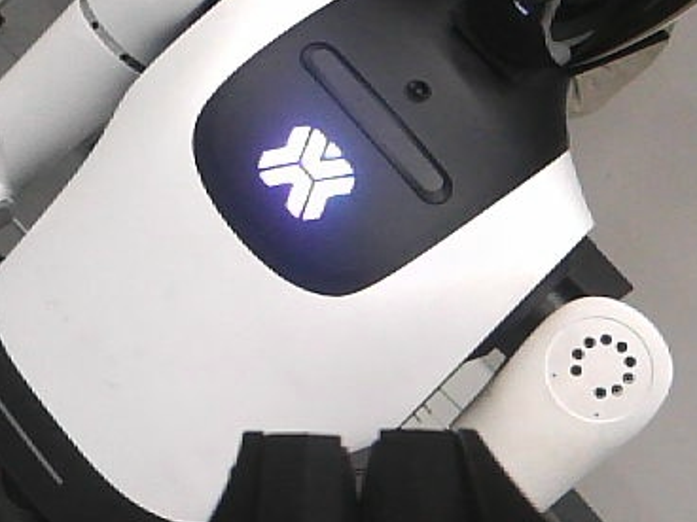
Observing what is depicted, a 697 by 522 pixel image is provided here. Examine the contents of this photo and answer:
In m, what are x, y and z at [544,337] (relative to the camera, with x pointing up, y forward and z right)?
(-0.052, 0.635, 0.133)

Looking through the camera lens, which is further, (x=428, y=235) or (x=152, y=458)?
(x=152, y=458)

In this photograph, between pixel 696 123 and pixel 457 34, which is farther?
pixel 696 123

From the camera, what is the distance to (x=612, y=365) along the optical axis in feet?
2.052

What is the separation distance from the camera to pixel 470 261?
0.596 m

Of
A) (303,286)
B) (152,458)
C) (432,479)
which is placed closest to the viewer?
(432,479)

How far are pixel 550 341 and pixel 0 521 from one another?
46.8cm

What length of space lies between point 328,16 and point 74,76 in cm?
23.7

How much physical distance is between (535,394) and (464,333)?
67 mm

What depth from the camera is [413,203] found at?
0.587 metres

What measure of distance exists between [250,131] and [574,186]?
0.757ft

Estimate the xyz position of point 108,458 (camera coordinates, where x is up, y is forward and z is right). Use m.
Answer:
(-0.134, 0.637, -0.163)

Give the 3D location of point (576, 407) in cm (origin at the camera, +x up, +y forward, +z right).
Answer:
(-9.8, 62.5, 15.3)

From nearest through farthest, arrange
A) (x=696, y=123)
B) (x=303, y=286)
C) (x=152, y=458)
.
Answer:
(x=303, y=286)
(x=152, y=458)
(x=696, y=123)

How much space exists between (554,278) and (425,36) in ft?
0.612

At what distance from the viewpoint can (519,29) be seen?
0.618 m

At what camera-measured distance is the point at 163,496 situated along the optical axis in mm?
642

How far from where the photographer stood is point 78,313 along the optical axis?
0.632m

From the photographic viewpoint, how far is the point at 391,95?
606 millimetres

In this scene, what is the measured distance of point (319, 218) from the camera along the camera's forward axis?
580 mm

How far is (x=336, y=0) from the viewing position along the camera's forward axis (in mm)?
632

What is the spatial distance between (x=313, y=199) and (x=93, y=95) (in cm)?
27.0

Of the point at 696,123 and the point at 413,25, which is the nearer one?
the point at 413,25
